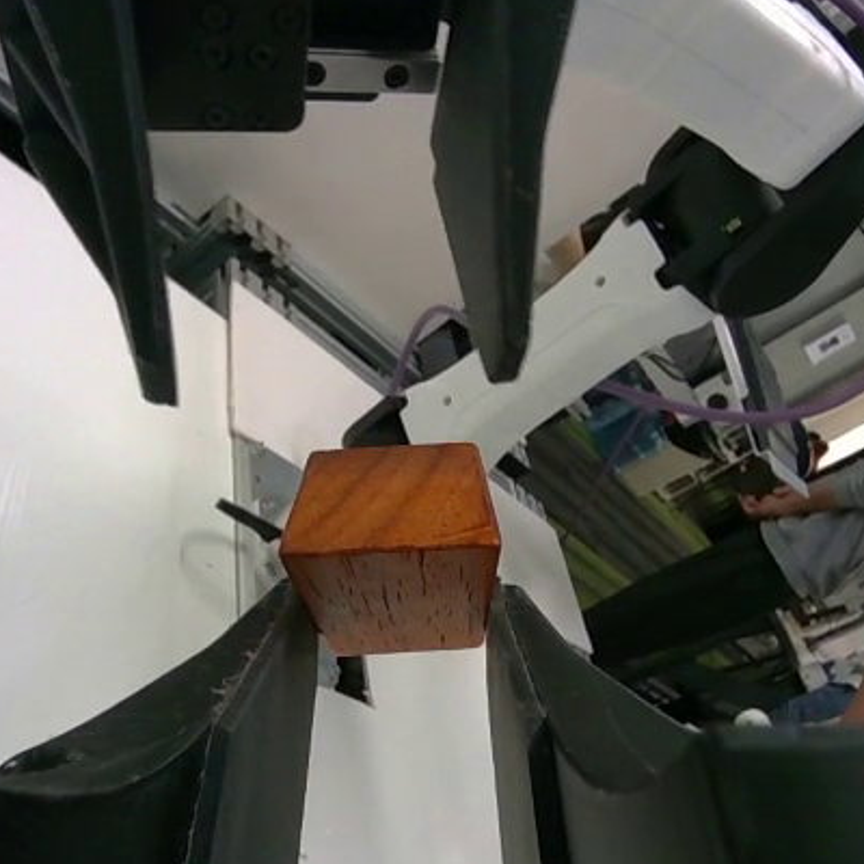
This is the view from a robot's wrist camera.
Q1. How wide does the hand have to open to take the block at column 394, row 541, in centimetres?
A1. ~3.1 cm.

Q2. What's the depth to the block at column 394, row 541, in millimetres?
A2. ~121 mm.

